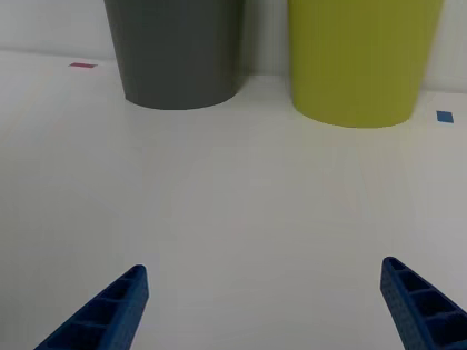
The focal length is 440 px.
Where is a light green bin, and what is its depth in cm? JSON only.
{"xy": [364, 9], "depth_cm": 44.9}
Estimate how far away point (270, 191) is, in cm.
39.0
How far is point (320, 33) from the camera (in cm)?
48.1
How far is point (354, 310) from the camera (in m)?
0.270
